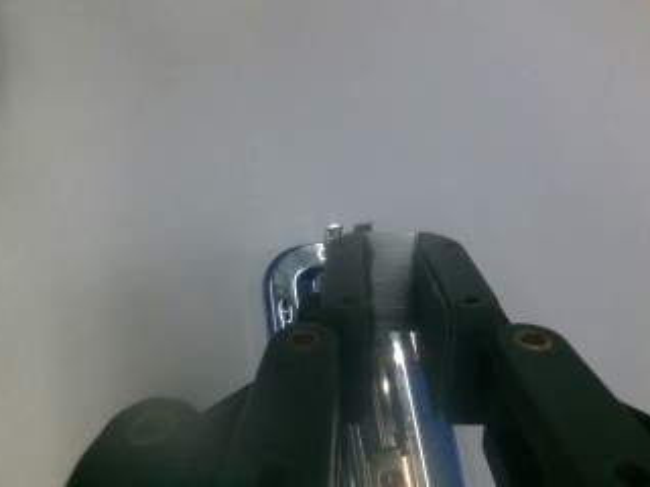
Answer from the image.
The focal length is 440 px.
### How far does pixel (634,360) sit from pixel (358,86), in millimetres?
162 millimetres

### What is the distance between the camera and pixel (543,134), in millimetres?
197 millimetres

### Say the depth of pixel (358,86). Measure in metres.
0.202 metres

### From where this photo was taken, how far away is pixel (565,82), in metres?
0.209 metres

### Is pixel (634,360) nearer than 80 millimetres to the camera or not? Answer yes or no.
no

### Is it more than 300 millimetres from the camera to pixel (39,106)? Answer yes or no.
no

